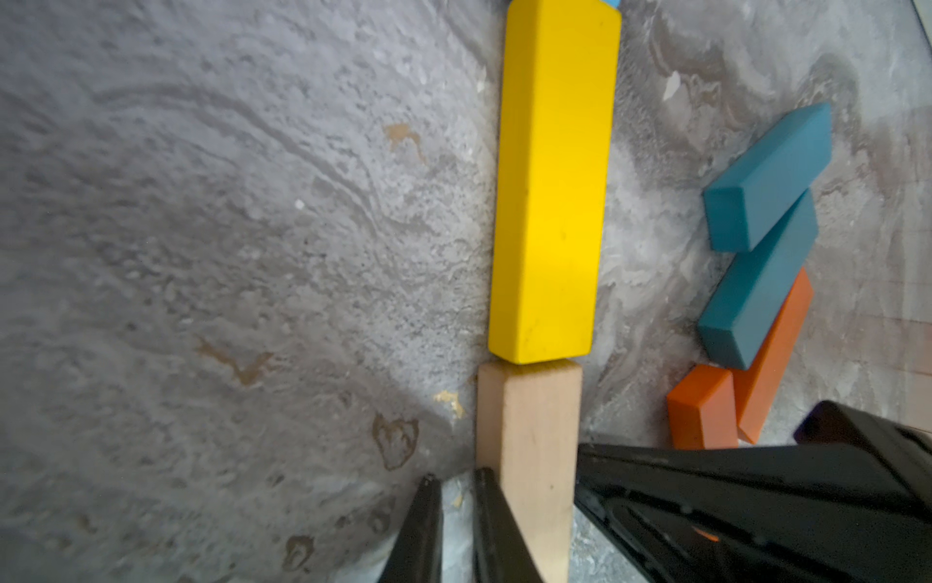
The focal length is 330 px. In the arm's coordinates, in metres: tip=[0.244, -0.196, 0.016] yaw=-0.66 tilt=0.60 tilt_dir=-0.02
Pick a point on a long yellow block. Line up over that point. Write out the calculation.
Long yellow block: pixel (550, 192)
Where the gripper would land: (453, 475)
Gap right in the image ~ 0.019 m
Gap up in the image ~ 0.077 m
Image right, in the arm's axes = (cos(yaw), sin(yaw)) = (cos(-0.66), sin(-0.66)) = (0.790, -0.613)
Image up, in the arm's axes = (-sin(yaw), cos(yaw)) = (0.613, 0.790)
Move = gap right * image right + gap up * image up = 0.019 * (0.790, -0.613) + 0.077 * (0.613, 0.790) = (0.062, 0.049) m
New position = tip + move = (0.244, -0.196) + (0.062, 0.049) = (0.306, -0.147) m
Length of the move = sqrt(0.062**2 + 0.049**2) = 0.079 m
Lined up before moving (within 0.02 m)? 0.079 >= 0.02, so no
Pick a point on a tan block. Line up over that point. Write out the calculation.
Tan block: pixel (529, 419)
Where the gripper would land: (453, 475)
Gap right in the image ~ 0.015 m
Gap up in the image ~ 0.020 m
Image right, in the arm's axes = (cos(yaw), sin(yaw)) = (cos(-0.66), sin(-0.66)) = (0.790, -0.613)
Image up, in the arm's axes = (-sin(yaw), cos(yaw)) = (0.613, 0.790)
Move = gap right * image right + gap up * image up = 0.015 * (0.790, -0.613) + 0.020 * (0.613, 0.790) = (0.024, 0.007) m
New position = tip + move = (0.244, -0.196) + (0.024, 0.007) = (0.268, -0.189) m
Length of the move = sqrt(0.024**2 + 0.007**2) = 0.025 m
Lined up before moving (within 0.02 m)? 0.025 >= 0.02, so no
